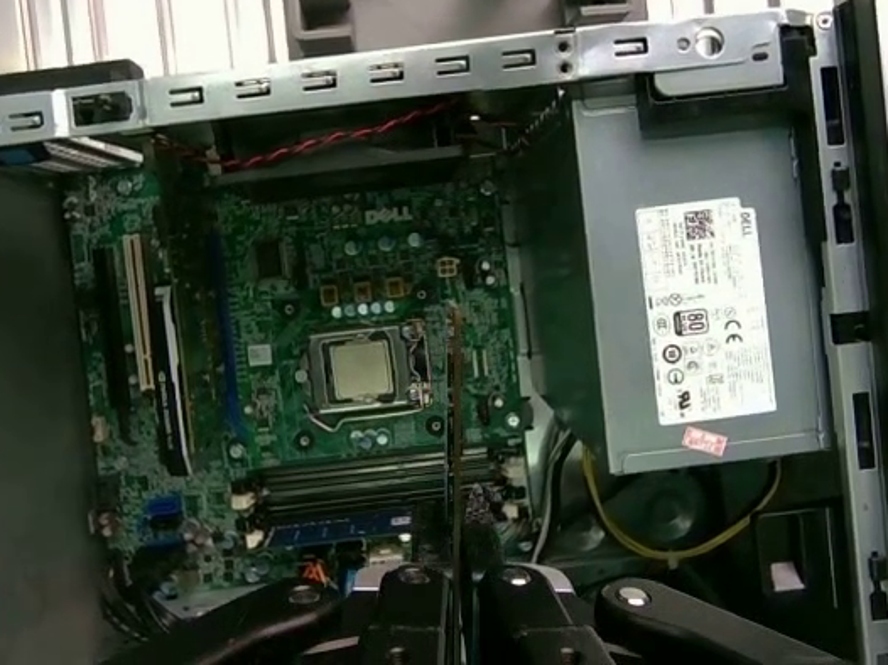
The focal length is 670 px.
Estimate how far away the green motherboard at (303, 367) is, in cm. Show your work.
Actual span ≈ 24.2 cm
Edges: (88, 388), (513, 347)
Apparent span = √((513 - 88)² + (388 - 347)²) = 427 px
Depth = focal length · actual span / apparent span = 670 · 24.2 / 427 = 38.0 cm
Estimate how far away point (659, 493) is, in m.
0.39
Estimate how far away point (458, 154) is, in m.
0.23
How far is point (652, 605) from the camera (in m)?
0.10
